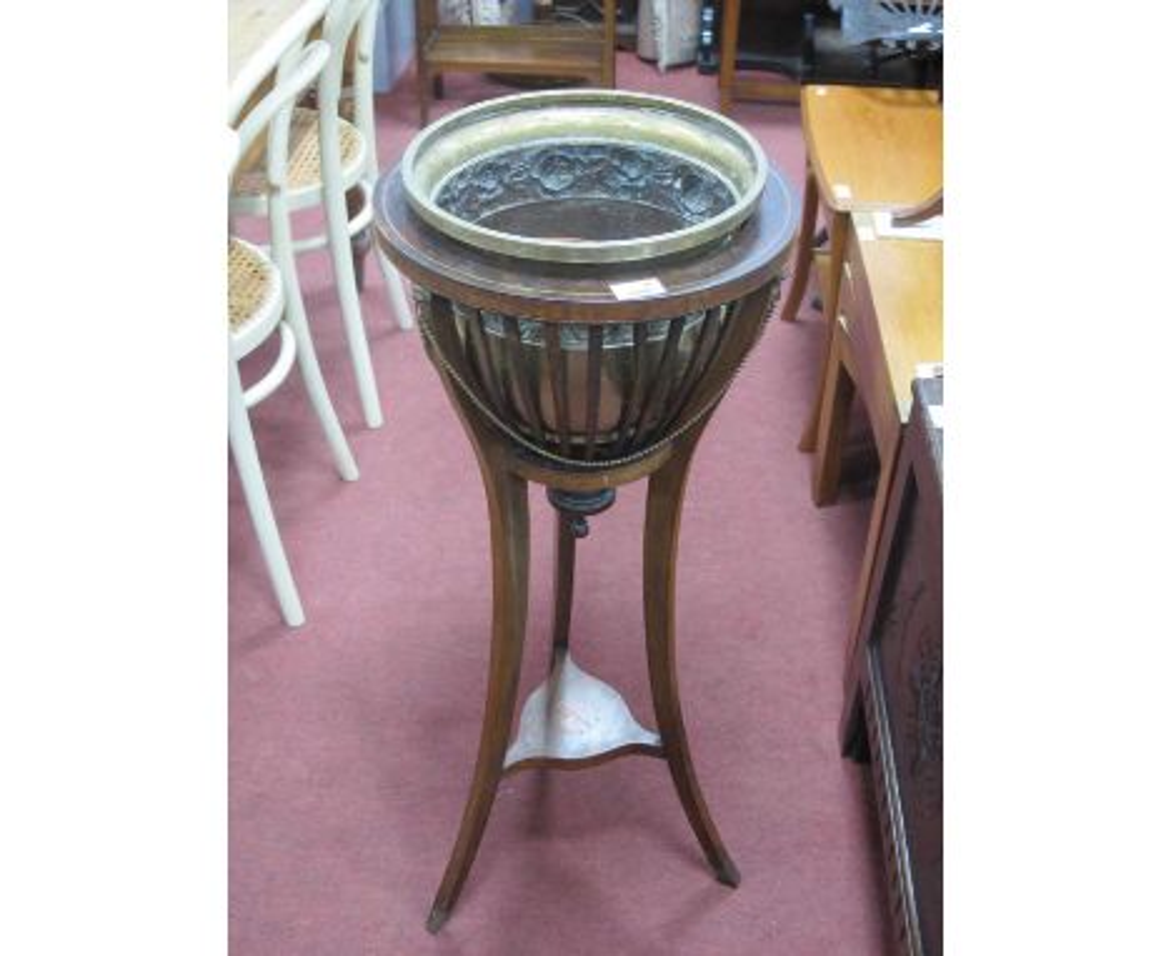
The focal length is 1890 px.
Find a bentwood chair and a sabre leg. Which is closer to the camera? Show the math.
Bentwood chair: pixel (273, 316), depth ≈ 245.4 cm
Sabre leg: pixel (499, 674), depth ≈ 198.6 cm
Compare the depths: 198.6 < 245.4
Answer: sabre leg
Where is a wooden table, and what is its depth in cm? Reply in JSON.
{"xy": [874, 369], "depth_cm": 236.7}
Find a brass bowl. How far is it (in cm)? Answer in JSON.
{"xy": [584, 176], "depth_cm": 185.4}
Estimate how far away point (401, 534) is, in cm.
275.4
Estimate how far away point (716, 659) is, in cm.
252.5
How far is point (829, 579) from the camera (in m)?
2.683
